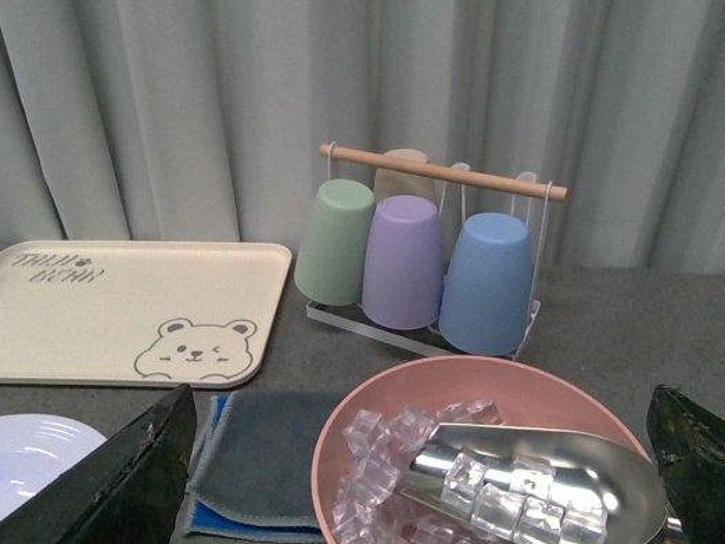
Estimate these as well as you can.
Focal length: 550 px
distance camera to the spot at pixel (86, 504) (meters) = 0.069
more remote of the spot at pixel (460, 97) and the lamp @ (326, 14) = not in view
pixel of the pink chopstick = no pink chopstick visible
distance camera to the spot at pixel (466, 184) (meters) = 0.518
